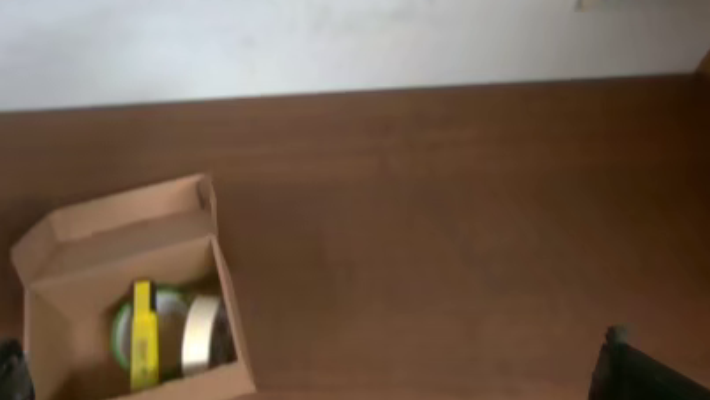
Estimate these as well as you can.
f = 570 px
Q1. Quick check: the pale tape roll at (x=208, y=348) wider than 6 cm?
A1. no

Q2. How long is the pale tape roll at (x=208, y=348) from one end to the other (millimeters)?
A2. 65 mm

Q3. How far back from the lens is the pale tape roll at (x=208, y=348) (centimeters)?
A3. 53.3 cm

